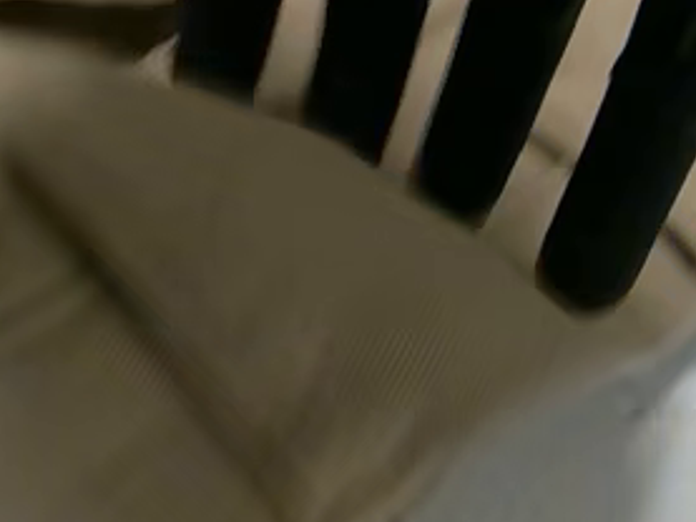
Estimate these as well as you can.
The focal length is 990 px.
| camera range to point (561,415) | 6.7 in |
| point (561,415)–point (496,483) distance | 1.0 in |
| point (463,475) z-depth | 5.9 in |
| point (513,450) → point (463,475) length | 0.5 in |
